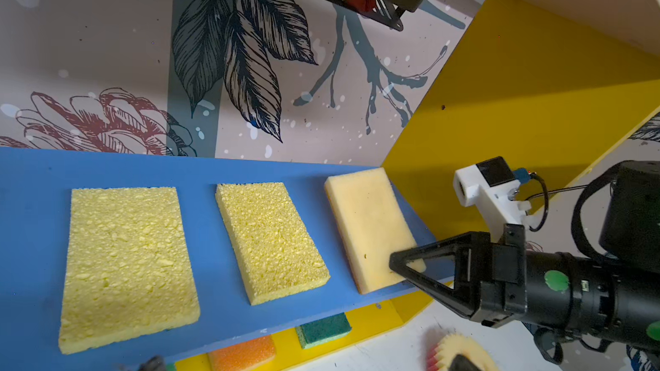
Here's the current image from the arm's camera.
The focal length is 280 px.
1. If the camera pans left, does the pale sponge at (129, 289) leave the frame later or earlier than whatever is at the centre right now?
A. earlier
B. later
B. later
2. Of the pale sponge at (129, 289) and the orange sponge at (236, 359), how many sit further right in the photo than the orange sponge at (236, 359): one or none?
A. one
B. none
B. none
3. Would the pale sponge at (129, 289) need a longer hook than the darker green sponge at (325, 329) to pull it in to the camera?
A. no
B. yes
A. no
